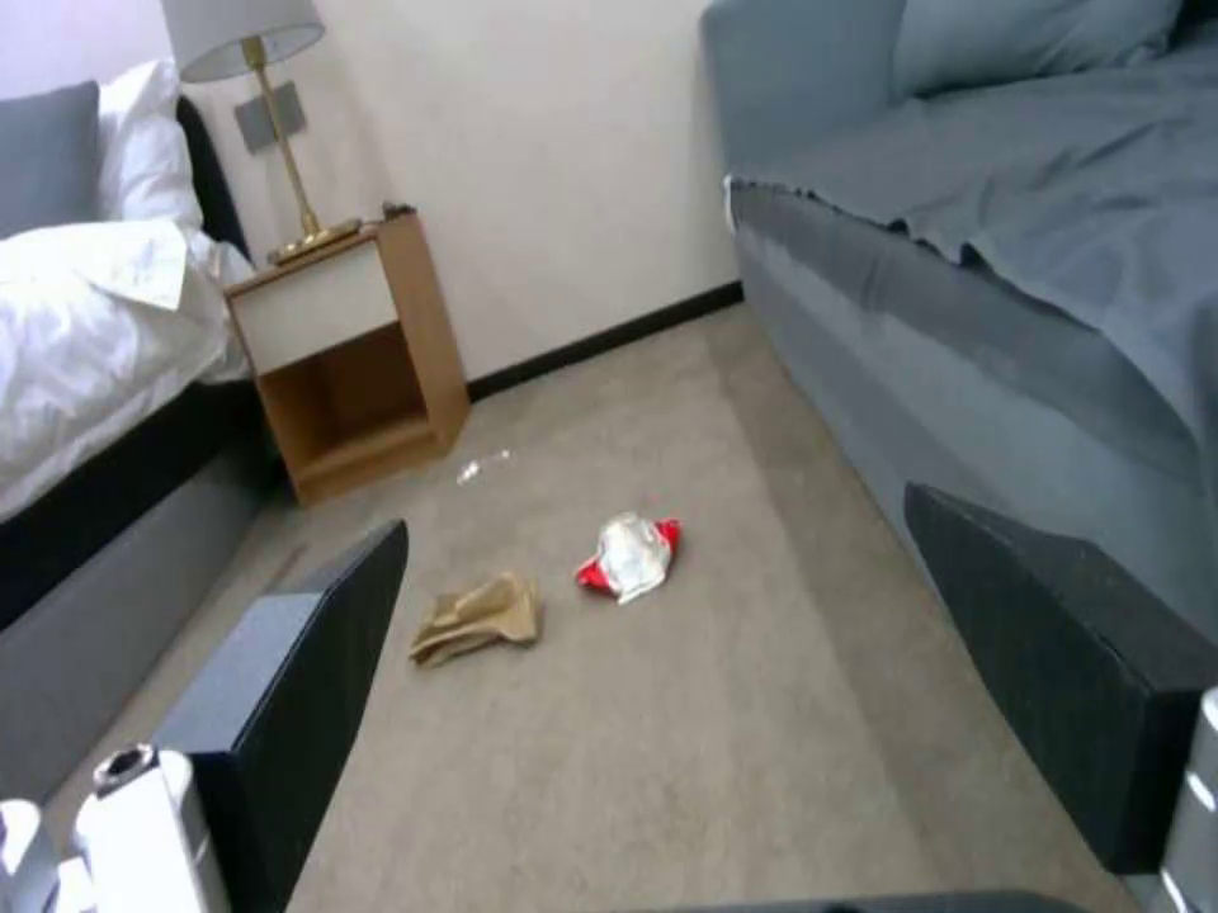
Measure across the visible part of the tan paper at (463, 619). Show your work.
True span: about 16.9 cm
Endpoints: (419, 629), (540, 604)
Apparent span = sqrt((540 - 419)^2 + (629 - 604)^2) = 124 px
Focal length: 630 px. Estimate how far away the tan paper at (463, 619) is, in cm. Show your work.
Depth = focal length * true span / apparent span = 630 * 16.9 / 124 = 85.9 cm
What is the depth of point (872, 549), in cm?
75.9
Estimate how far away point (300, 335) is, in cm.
145.4
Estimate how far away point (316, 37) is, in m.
1.47
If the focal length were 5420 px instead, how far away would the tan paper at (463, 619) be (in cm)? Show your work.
Depth = focal length * true span / apparent span = 5420 * 16.9 / 124 = 738.7 cm
